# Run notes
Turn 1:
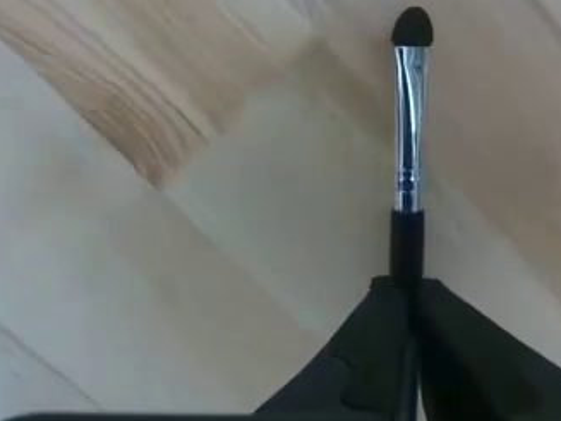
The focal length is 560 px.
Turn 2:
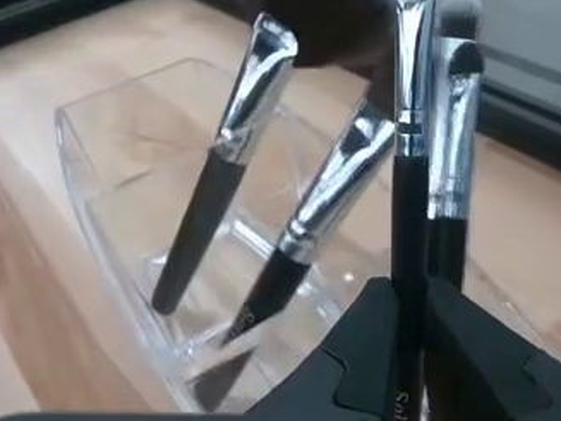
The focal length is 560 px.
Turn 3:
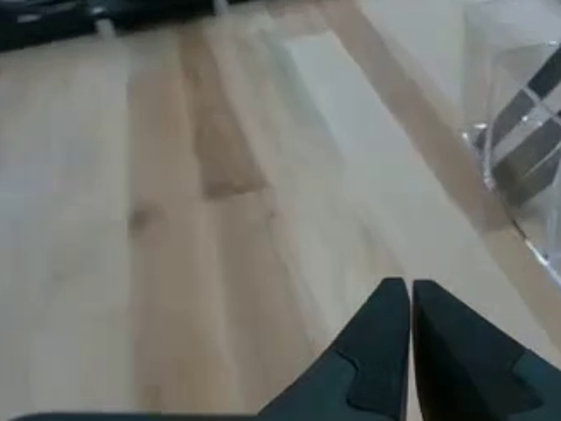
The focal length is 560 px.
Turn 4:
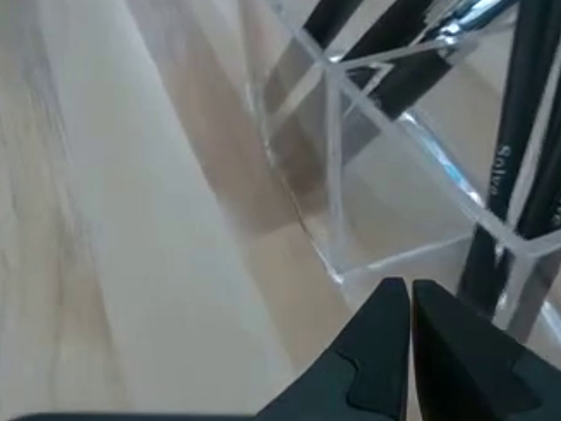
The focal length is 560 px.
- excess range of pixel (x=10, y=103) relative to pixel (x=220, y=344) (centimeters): 8.8
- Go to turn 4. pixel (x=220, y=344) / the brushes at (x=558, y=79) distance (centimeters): 11.3
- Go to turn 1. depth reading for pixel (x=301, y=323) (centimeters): 11.8
